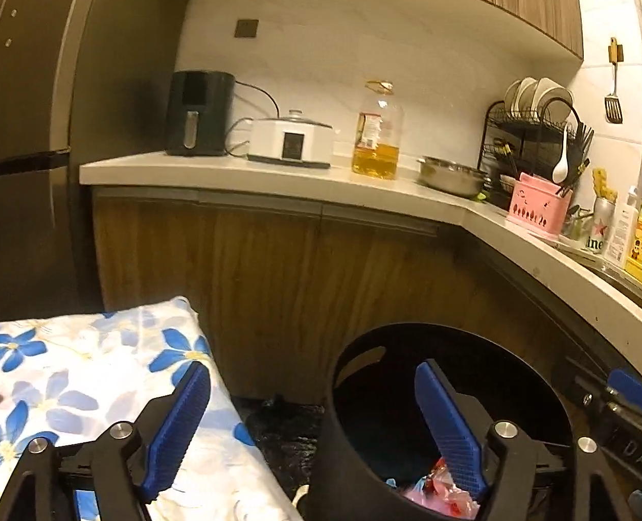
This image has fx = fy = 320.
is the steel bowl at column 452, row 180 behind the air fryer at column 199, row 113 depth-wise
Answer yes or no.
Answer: Yes.
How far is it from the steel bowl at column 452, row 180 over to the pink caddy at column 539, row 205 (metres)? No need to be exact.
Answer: Somewhere around 0.41 meters.
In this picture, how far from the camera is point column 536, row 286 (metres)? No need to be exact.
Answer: 0.45 meters or so.
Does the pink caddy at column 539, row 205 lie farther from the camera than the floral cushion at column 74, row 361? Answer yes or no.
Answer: Yes.
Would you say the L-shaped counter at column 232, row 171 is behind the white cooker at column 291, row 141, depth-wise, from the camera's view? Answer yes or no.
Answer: No.
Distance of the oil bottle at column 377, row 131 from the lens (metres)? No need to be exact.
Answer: Maybe 0.96 meters.
